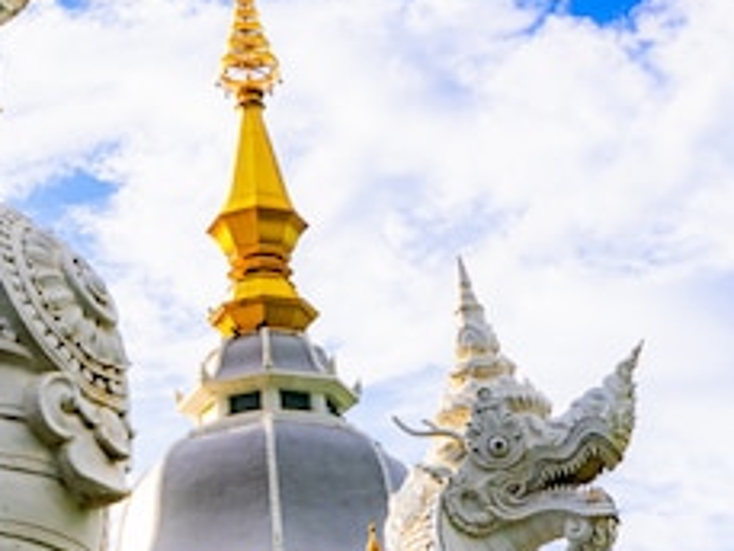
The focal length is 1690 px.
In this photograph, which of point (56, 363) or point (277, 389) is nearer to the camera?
point (56, 363)

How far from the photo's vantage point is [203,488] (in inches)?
1083

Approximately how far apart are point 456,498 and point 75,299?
14.1 ft

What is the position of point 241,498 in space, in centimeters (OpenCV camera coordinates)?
(-199, 353, 2703)

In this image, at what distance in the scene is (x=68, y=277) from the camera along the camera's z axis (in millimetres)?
3680

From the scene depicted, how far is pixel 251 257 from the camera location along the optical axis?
105 feet

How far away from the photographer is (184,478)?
1099 inches

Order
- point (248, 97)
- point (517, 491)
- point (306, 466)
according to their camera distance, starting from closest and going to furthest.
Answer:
point (517, 491) → point (306, 466) → point (248, 97)

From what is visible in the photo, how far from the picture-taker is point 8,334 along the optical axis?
11.5ft

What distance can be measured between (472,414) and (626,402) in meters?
0.69

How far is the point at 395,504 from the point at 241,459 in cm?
1971

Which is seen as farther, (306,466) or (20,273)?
(306,466)

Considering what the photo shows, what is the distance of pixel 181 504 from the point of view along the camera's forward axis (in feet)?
90.3

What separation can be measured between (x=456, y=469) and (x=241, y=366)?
2232 cm

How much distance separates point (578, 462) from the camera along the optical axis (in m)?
7.70

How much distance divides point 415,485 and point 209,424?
2120cm

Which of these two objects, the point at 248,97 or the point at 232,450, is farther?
the point at 248,97

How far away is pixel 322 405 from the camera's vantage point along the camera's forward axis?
98.1ft

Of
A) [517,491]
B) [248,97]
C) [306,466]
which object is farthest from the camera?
[248,97]

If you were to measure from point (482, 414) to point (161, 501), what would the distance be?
815 inches

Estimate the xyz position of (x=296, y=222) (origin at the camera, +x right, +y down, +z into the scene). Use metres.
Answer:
(-1.37, -1.02, 32.69)

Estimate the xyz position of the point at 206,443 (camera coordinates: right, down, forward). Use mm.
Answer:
(-2683, 2805, 28340)

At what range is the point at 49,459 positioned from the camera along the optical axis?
11.4 ft
